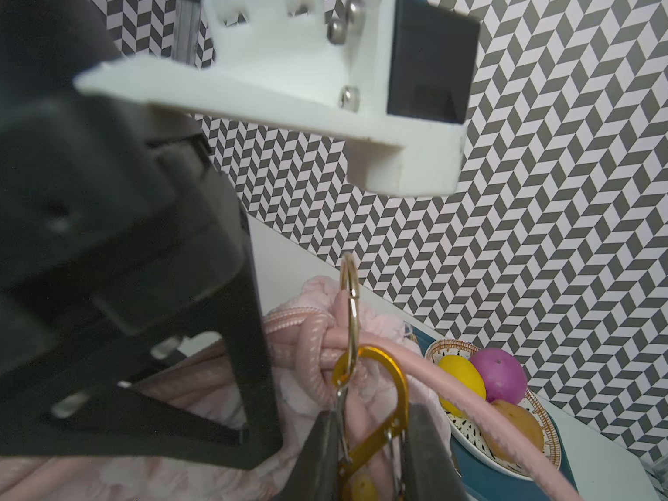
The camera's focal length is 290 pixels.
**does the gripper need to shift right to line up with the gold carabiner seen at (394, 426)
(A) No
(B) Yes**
B

